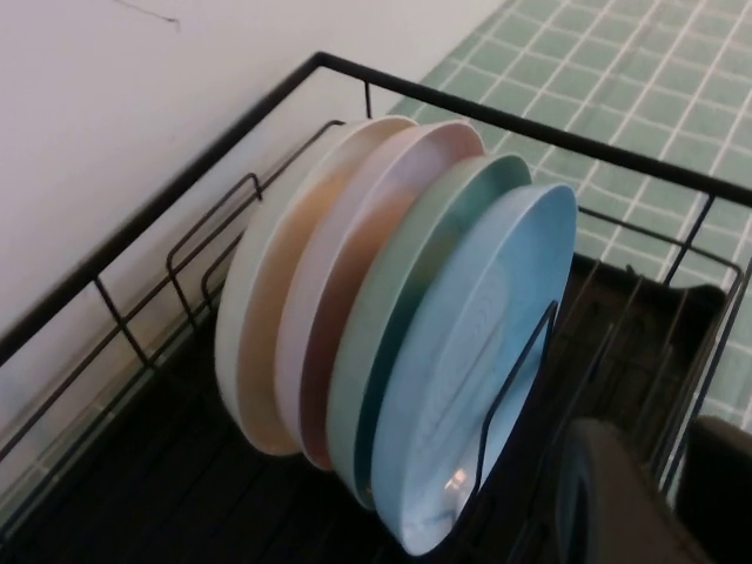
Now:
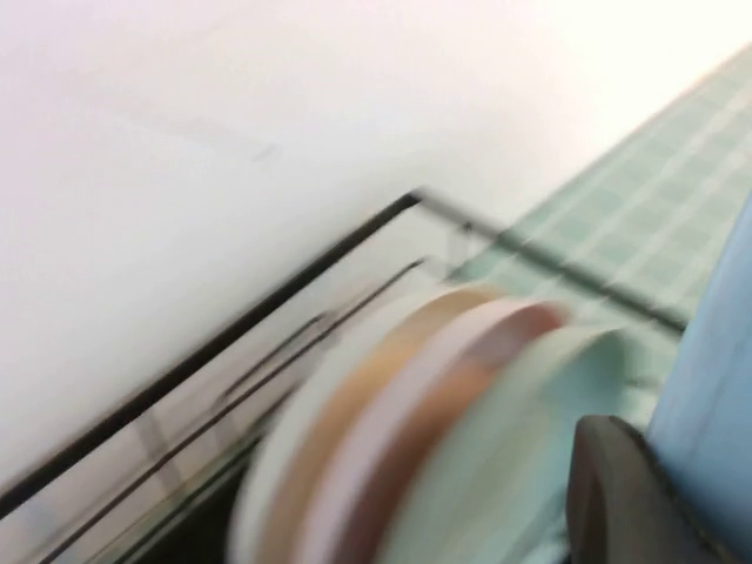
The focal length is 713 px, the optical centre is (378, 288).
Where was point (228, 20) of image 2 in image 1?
out of view
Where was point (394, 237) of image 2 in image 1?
[305, 94]
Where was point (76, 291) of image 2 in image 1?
[4, 170]
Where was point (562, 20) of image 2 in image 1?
out of view
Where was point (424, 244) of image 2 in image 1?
[335, 100]
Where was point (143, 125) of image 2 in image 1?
out of view
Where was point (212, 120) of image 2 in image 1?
out of view
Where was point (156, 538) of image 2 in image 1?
[125, 403]
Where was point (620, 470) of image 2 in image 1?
on the gripper
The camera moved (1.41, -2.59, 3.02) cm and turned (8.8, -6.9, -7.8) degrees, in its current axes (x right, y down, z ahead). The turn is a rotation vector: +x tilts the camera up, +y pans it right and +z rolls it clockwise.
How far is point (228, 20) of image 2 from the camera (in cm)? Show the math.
Same point in image 1: out of view, so can't triangulate
Estimated depth ≈ 35.5 cm
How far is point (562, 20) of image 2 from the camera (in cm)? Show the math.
Same point in image 1: out of view, so can't triangulate
Estimated depth ≈ 56.1 cm
